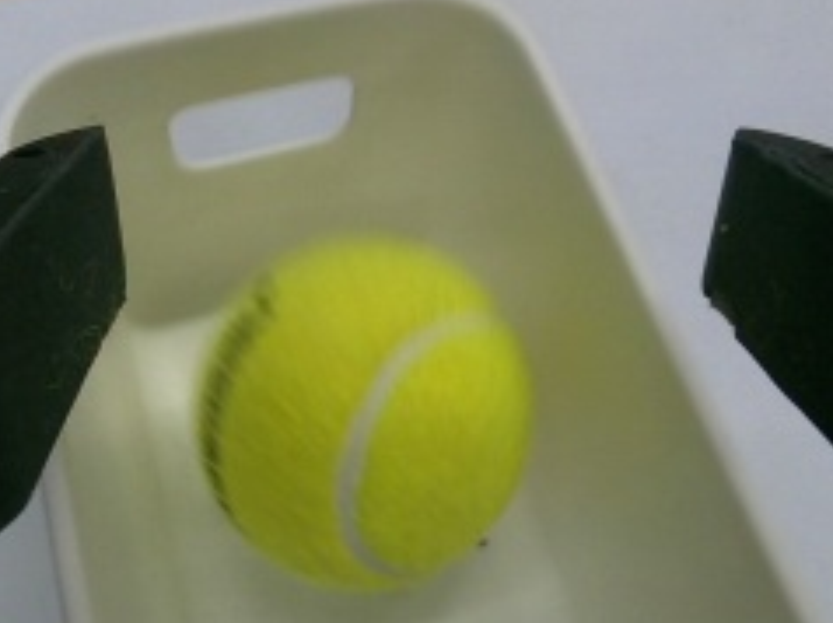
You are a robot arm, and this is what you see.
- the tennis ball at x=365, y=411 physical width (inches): 3
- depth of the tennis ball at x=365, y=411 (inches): 6
